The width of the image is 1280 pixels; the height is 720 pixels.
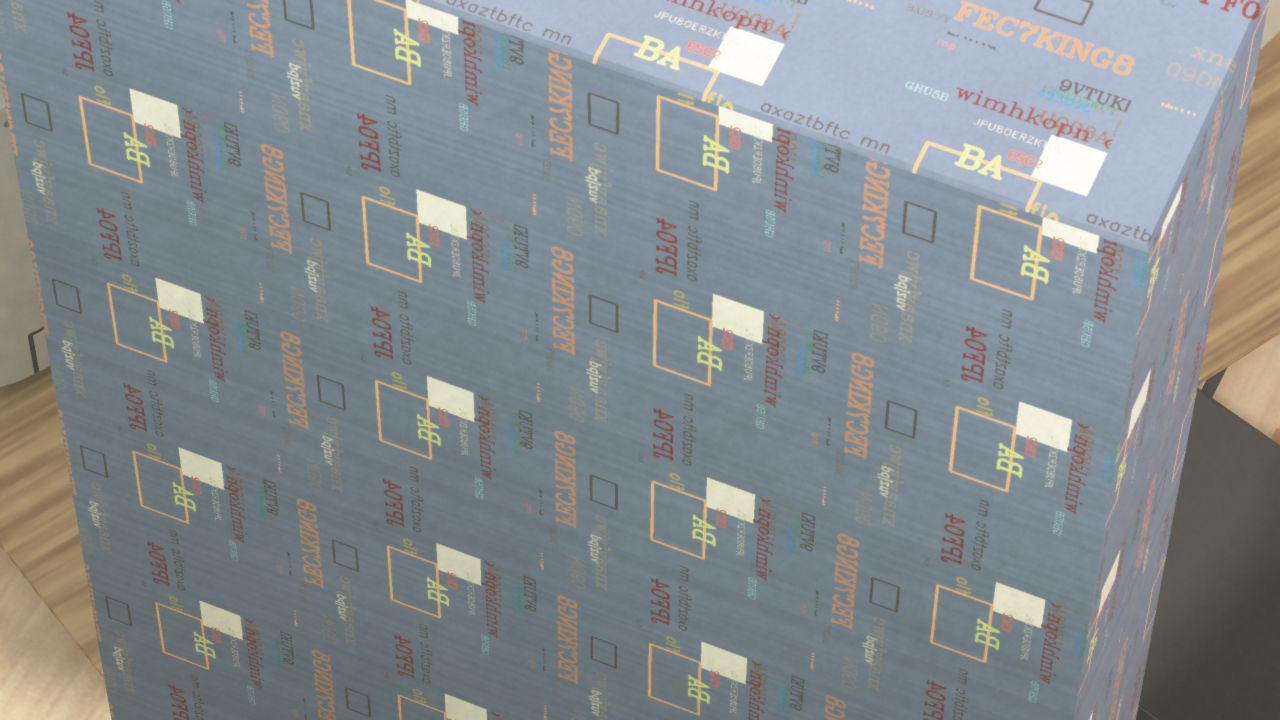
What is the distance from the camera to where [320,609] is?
0.822 metres

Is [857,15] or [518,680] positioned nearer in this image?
[857,15]

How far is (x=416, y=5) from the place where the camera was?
0.667 m

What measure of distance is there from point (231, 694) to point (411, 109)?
20.7 centimetres

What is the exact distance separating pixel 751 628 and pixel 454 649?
0.072m

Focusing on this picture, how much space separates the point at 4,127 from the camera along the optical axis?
89.8 centimetres

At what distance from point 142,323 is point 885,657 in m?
0.139

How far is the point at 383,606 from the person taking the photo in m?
0.811

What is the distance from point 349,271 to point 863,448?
0.090 meters

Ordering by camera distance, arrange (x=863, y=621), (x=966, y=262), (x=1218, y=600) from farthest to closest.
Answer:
(x=1218, y=600) > (x=863, y=621) > (x=966, y=262)

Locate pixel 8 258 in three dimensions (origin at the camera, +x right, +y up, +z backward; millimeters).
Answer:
(-131, 21, -930)

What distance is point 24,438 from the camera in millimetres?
962

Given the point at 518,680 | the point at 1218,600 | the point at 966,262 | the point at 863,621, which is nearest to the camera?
the point at 966,262

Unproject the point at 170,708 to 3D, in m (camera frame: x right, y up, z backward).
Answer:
(-0.092, -0.068, -0.877)

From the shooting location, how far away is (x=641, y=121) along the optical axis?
66.6 centimetres

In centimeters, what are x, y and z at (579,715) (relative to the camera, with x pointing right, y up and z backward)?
(-1.1, -6.4, -81.2)

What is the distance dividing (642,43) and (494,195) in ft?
0.155

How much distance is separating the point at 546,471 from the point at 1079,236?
0.139 metres

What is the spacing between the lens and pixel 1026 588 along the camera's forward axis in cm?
72.0

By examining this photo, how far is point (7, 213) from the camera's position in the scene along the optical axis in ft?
3.013

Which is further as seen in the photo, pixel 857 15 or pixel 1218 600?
pixel 1218 600

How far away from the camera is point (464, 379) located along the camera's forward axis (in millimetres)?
741

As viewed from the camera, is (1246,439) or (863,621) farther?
(1246,439)
